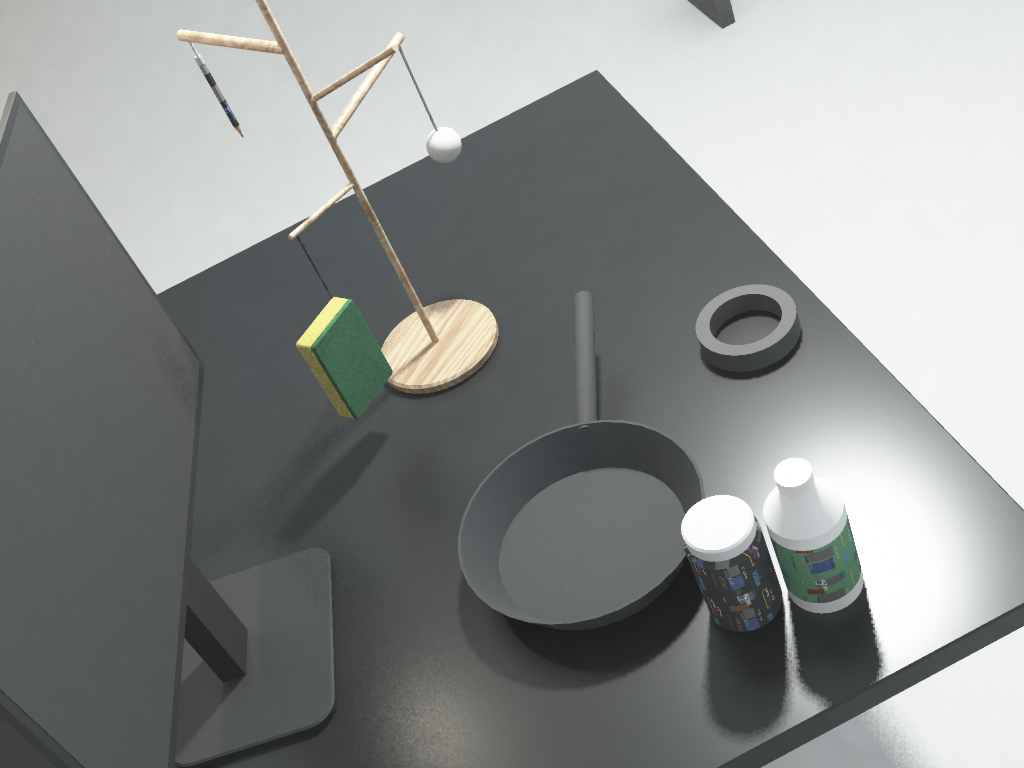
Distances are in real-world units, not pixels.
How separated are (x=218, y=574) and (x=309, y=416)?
0.23 meters

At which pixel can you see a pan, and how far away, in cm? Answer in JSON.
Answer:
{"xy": [580, 514], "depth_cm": 130.4}

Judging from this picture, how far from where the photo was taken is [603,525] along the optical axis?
4.215 feet

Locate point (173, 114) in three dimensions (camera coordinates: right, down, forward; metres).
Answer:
(-0.965, -0.768, 3.824)

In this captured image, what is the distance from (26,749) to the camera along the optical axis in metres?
1.34

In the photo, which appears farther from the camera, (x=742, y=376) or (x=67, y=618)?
(x=742, y=376)

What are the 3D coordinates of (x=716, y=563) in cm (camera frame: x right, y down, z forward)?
(16.6, 14.6, 108.9)

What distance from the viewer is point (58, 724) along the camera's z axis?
0.93 m

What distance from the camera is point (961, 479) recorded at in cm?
118.9

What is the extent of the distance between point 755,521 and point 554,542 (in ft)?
0.81

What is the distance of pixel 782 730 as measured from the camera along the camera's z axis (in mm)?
1077

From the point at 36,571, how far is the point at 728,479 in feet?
2.08

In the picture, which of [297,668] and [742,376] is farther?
[742,376]

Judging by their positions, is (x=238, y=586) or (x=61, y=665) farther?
(x=238, y=586)

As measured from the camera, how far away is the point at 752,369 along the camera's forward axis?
1.37 meters

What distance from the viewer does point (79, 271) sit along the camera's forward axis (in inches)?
47.63

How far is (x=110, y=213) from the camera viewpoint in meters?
3.54

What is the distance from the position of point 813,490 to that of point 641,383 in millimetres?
366

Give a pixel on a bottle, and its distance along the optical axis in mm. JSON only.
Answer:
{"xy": [812, 539], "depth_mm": 1072}
